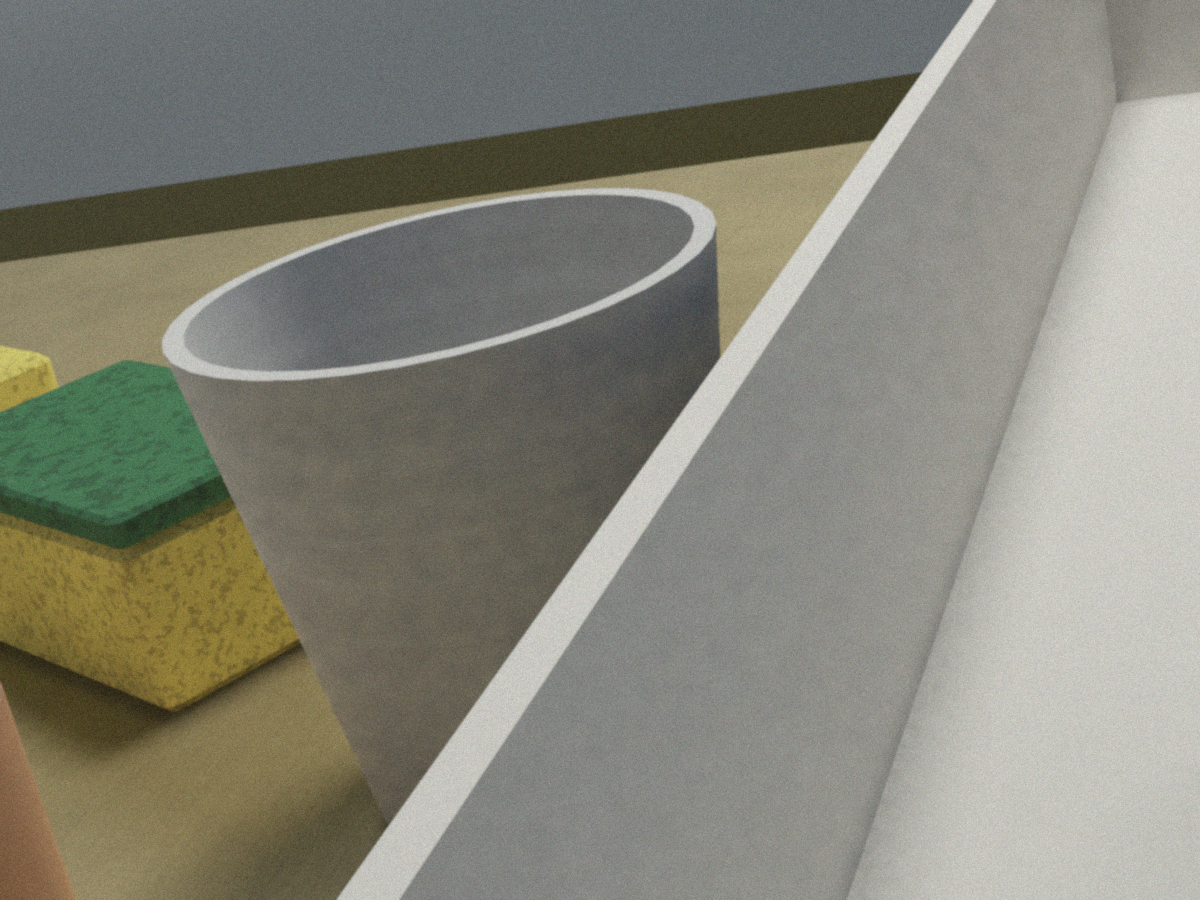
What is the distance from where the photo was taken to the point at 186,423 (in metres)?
0.382

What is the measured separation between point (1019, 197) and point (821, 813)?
210 mm

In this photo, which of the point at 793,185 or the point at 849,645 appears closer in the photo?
the point at 849,645

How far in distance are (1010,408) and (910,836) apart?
0.483ft

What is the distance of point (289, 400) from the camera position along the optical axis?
0.254m

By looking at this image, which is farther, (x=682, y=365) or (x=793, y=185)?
(x=793, y=185)

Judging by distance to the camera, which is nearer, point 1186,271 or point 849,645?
point 849,645

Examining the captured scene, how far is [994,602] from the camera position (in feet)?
1.065

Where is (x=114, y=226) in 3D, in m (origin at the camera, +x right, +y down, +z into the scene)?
(-1.257, -0.579, 5.240)

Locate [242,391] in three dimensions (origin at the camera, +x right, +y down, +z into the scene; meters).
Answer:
(-0.046, -0.007, 0.258)

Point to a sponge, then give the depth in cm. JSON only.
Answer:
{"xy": [129, 542], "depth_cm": 34.3}

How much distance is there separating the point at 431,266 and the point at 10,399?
191 mm

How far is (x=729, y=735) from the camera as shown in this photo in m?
0.217

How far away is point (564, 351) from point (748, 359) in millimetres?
27

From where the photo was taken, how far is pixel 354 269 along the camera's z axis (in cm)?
31.7

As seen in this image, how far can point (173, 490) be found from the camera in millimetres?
348

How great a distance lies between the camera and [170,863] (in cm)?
30.7

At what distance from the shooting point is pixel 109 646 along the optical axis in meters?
0.360
